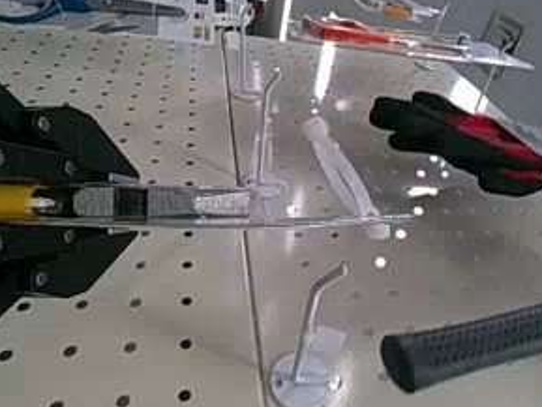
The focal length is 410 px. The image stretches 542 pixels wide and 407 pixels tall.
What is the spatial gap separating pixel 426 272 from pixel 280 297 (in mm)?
117

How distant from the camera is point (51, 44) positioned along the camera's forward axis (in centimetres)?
50.3

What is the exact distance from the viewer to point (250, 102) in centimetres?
46.6

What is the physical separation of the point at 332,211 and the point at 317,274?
0.073 meters

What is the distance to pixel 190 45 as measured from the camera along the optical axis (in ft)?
1.873

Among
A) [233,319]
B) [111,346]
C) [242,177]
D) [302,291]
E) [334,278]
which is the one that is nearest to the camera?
[334,278]

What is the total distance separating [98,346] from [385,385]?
0.520ft

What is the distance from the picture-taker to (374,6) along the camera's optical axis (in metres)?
0.556

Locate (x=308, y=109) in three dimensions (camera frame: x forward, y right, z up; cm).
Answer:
(47.3, 4.5, 11.0)

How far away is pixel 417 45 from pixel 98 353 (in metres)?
0.433

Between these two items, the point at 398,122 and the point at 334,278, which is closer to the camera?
the point at 334,278

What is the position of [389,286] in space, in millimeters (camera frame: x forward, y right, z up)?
(283, 84, -59)

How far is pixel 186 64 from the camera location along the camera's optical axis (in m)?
0.520

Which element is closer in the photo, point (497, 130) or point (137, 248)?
point (137, 248)

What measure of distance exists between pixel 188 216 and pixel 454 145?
0.245 m

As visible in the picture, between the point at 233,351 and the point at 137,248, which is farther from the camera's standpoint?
the point at 137,248

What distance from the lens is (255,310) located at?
0.253 meters

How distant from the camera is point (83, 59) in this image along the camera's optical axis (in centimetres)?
48.5

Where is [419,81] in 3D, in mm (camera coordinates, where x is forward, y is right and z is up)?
(603, 227, 187)

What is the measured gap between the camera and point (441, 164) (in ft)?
1.391

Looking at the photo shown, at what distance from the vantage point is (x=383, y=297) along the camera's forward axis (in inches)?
10.80

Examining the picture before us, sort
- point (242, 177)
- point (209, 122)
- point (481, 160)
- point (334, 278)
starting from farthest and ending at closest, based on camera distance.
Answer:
1. point (209, 122)
2. point (242, 177)
3. point (481, 160)
4. point (334, 278)

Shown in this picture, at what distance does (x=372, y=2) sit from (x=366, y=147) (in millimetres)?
263
